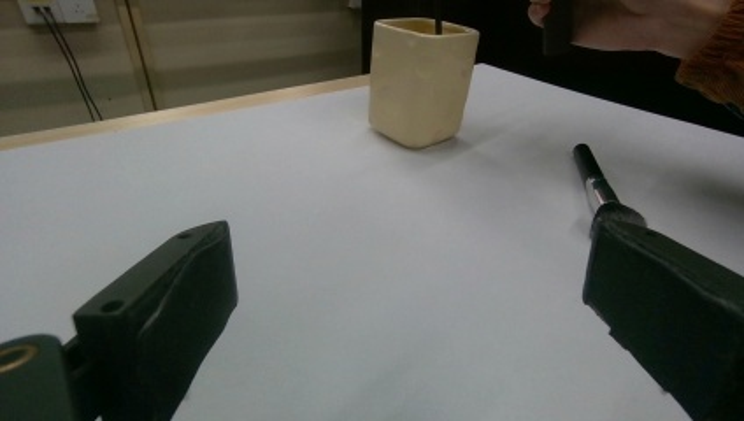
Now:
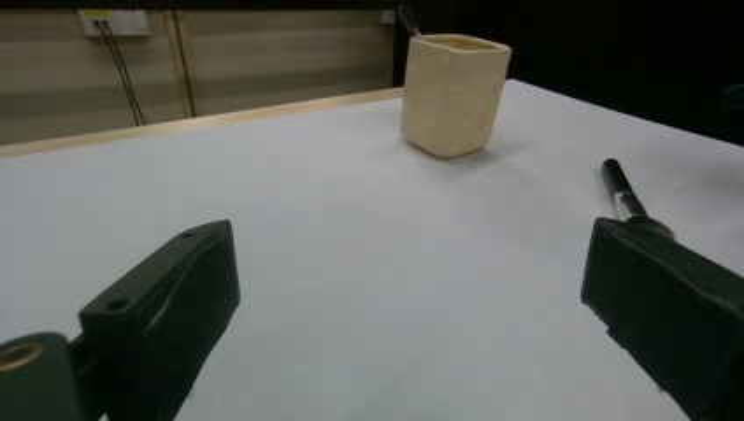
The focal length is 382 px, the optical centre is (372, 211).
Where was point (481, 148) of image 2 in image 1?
[452, 136]
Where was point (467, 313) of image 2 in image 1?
[442, 315]
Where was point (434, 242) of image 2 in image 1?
[406, 240]
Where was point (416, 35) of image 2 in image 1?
[380, 20]
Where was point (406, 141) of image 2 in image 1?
[375, 131]
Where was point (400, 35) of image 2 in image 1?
[366, 20]
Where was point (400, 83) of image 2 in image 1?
[367, 70]
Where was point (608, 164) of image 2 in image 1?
[578, 148]
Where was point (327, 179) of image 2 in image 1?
[292, 176]
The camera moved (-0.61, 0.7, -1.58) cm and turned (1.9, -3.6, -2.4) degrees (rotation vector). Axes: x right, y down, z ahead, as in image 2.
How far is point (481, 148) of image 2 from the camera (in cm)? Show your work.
Match in image 1: (452, 136)
Lens distortion: small
With the camera's turn undone = (452, 136) rotated by (-1.9, 3.6, 2.4) degrees = (480, 152)
Shift in y = 152 - 148 = 4 px, too small to triangulate
Depth ≈ 42.0 cm
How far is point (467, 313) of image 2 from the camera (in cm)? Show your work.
Match in image 1: (442, 315)
Lens distortion: small
With the camera's turn undone = (442, 315) rotated by (-1.9, 3.6, 2.4) degrees = (463, 334)
Shift in y = 334 - 313 = 21 px
Pixels from centre = 334 - 211 = 123 px
Depth = (focal length · move down - pixels from centre · move ahead) / shift = (382 · 0.7 - 123 · (-1.58)) / 21 = (267.4 - (-194.34)) / 21 = 461.74 / 21 = 22.0 cm
